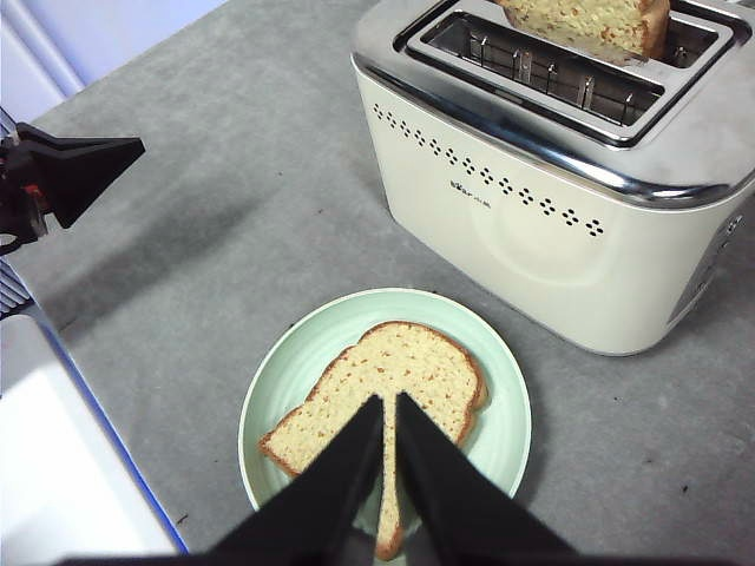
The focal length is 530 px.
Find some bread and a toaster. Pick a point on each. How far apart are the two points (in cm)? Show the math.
Bread: pixel (628, 24), depth: about 29.1 cm
Toaster: pixel (578, 177), depth: about 25.6 cm
Gap in the image plane: about 9.9 cm
Depth gap = 29.1 - 25.6 = 3.5 cm
Distance = sqrt(gap in the image plane^2 + depth gap^2) = sqrt(9.9^2 + 3.5^2) = 10.5 cm
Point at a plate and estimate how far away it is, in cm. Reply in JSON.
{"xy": [497, 447], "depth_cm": 36.1}
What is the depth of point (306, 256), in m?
0.48
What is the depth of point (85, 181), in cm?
40.0
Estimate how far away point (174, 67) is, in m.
0.69
